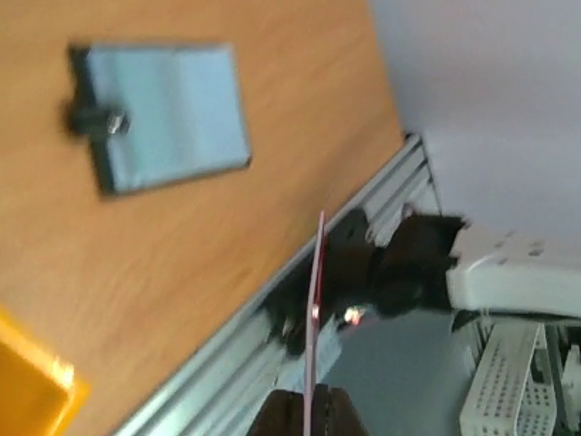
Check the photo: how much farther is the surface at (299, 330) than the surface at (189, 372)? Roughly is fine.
About 10 centimeters further away.
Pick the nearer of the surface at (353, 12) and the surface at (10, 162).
The surface at (10, 162), I think.
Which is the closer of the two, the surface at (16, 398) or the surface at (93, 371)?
Going with the surface at (16, 398).
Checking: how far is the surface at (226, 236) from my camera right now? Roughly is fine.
Maybe 48 centimeters.
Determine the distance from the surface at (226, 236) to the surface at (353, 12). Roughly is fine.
Around 35 centimeters.
